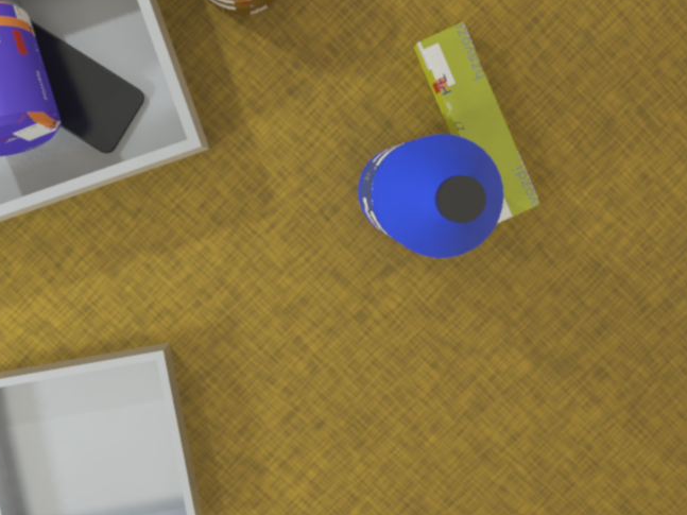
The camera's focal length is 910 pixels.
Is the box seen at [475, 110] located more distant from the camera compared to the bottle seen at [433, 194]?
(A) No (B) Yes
B
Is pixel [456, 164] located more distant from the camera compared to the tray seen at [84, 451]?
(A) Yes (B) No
B
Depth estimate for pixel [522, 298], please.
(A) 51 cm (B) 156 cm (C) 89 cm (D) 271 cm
C
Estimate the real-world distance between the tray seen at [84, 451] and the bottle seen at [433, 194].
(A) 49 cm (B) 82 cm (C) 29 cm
A
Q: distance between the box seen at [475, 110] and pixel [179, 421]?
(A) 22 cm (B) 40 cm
B
